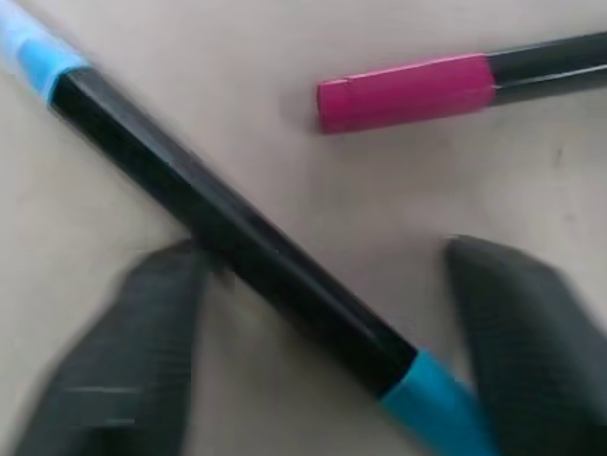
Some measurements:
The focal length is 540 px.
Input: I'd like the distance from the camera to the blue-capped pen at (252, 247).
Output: Its depth is about 9.4cm.
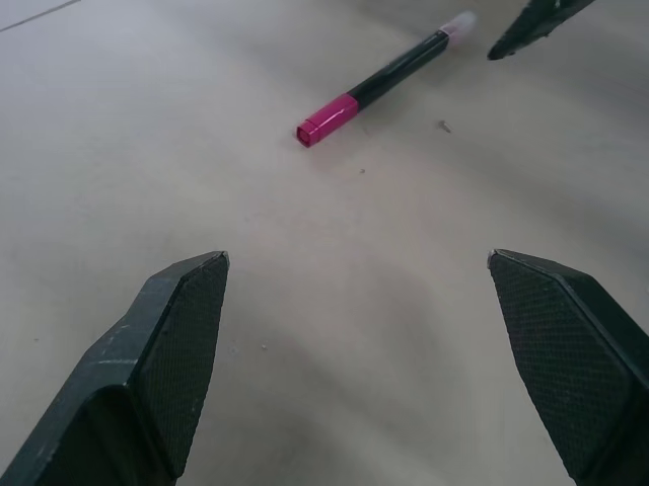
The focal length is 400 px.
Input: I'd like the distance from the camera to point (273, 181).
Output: Its depth is about 15.8cm.
